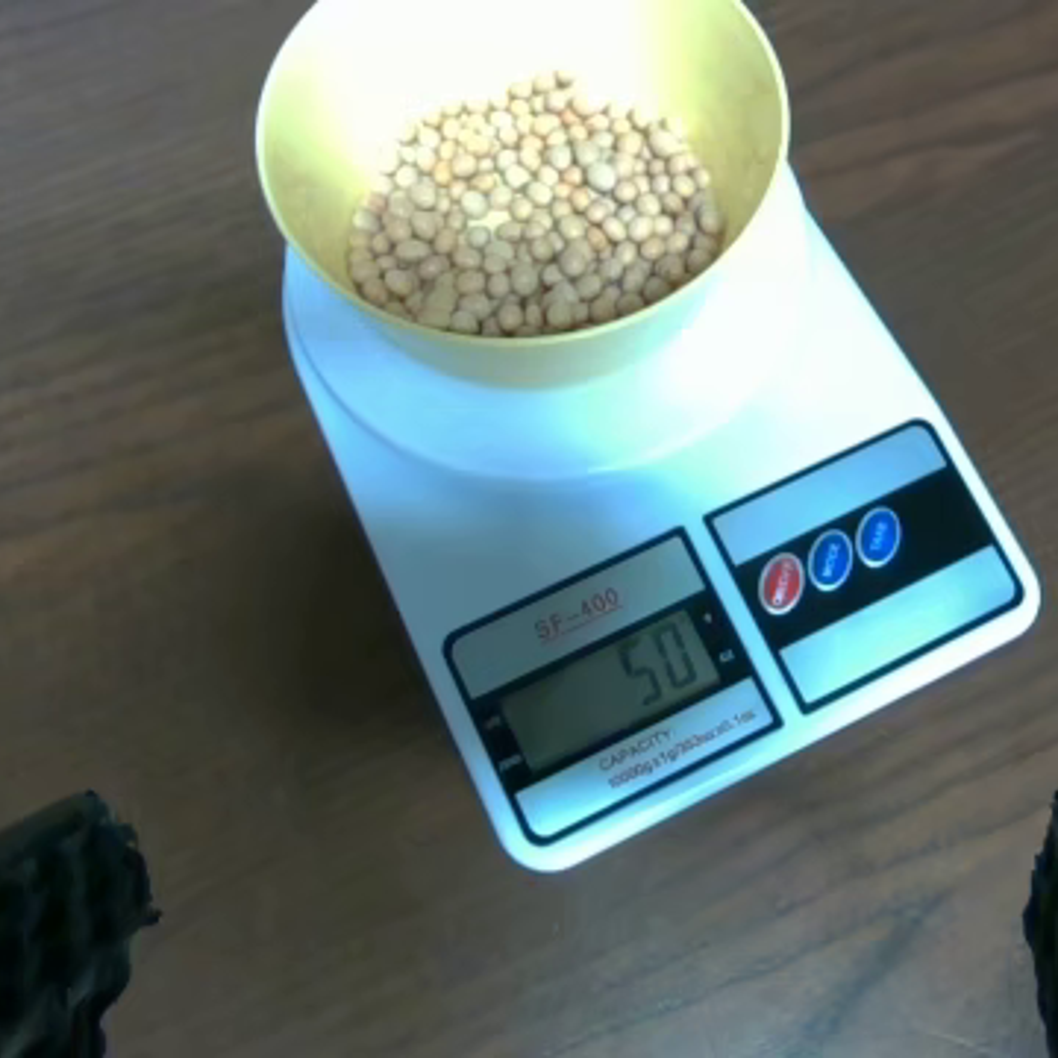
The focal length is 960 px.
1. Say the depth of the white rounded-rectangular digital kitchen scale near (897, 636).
24.1 cm
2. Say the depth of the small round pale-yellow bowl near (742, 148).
23.3 cm
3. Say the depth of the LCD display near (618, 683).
23.4 cm
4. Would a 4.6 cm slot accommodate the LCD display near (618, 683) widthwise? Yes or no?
yes
